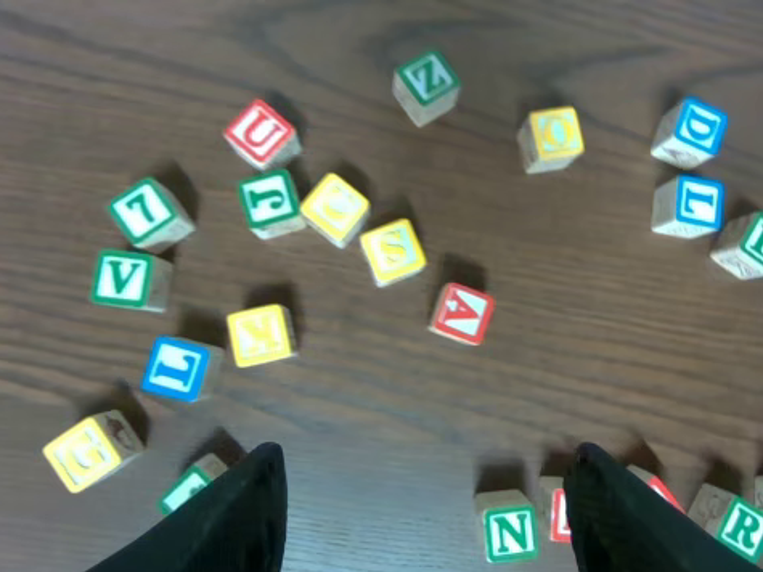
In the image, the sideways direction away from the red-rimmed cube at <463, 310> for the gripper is left.
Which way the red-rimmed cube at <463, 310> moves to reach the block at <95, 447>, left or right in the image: left.
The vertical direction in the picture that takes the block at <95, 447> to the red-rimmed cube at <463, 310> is up.
